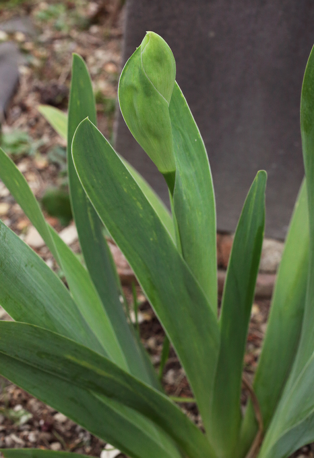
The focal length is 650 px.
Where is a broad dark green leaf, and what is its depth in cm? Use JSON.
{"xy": [95, 230], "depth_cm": 43.2}
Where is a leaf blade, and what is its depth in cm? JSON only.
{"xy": [150, 256], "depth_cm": 39.9}
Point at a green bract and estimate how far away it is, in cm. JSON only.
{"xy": [150, 99], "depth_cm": 31.8}
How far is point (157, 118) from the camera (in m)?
0.325
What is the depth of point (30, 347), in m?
0.366
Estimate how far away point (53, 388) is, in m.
0.394
